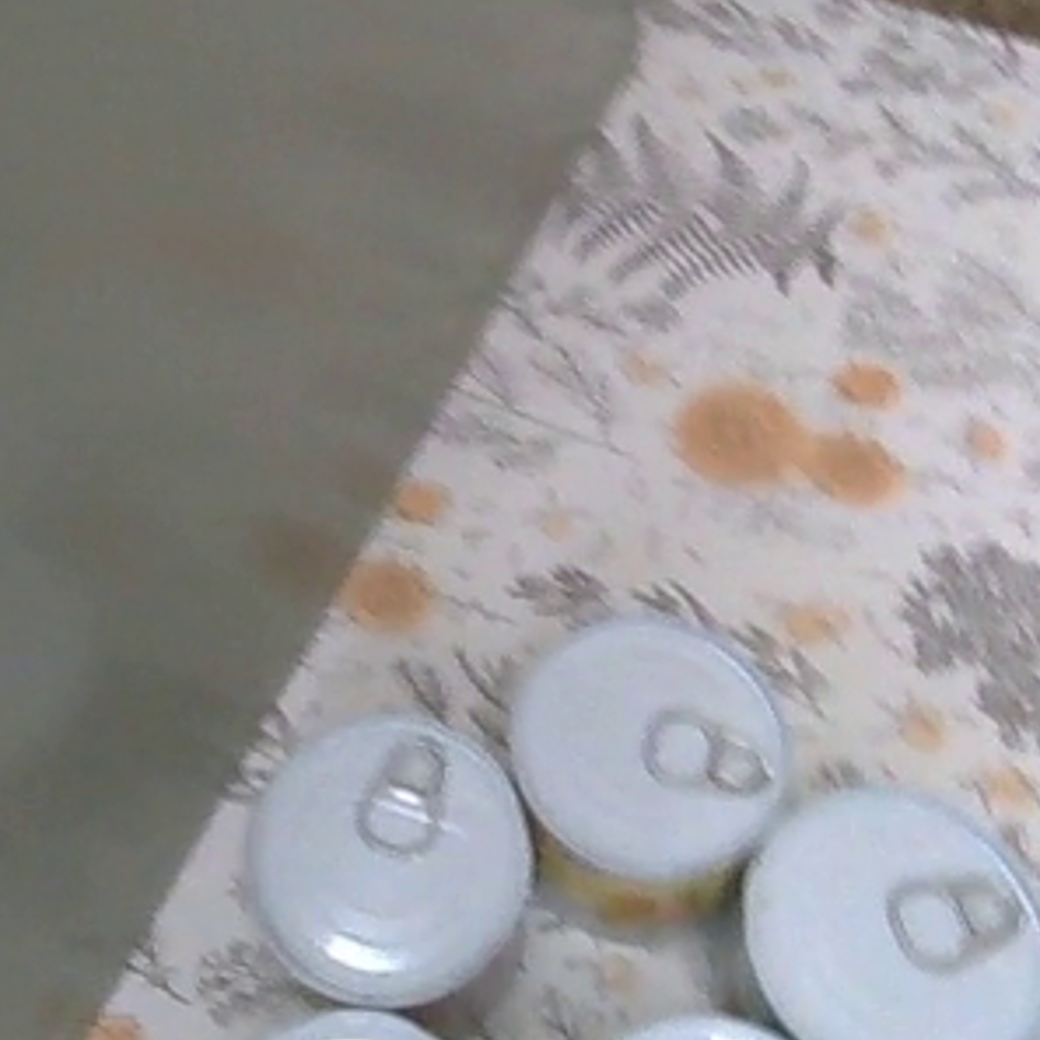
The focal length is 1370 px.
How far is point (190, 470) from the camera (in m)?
0.325
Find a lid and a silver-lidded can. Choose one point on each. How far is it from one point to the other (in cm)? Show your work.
Lid: pixel (390, 856), depth ≈ 35.4 cm
Silver-lidded can: pixel (898, 950), depth ≈ 33.4 cm
Difference in the image plane ≈ 12.6 cm
Depth difference = 35.4 - 33.4 = 2.0 cm
Straight-line distance = √(difference in the image plane² + depth difference²) = √(12.6² + 2.0²) = 12.8 cm
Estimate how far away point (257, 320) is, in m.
0.332
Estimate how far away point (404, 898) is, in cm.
34.7
